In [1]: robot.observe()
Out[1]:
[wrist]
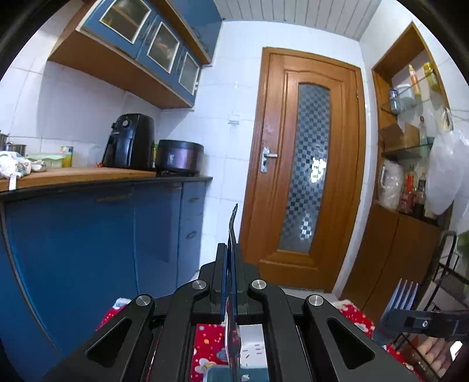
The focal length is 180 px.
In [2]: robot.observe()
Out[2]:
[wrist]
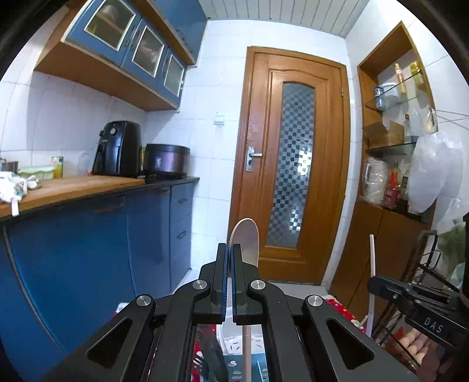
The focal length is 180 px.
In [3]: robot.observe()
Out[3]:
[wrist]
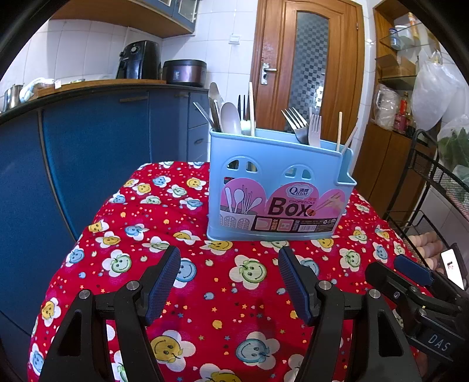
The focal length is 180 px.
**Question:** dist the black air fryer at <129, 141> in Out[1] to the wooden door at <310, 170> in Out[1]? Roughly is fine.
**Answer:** roughly 45 inches

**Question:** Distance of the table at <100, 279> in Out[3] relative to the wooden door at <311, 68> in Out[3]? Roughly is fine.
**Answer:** roughly 61 inches

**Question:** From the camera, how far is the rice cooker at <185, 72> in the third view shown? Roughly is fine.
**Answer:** roughly 36 inches

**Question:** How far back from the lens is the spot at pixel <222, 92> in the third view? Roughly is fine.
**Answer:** roughly 48 inches

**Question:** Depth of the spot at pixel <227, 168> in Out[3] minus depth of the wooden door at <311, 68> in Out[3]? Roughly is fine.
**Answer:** roughly -31 inches

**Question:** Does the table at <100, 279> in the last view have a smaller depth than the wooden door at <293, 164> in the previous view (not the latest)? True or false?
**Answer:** true

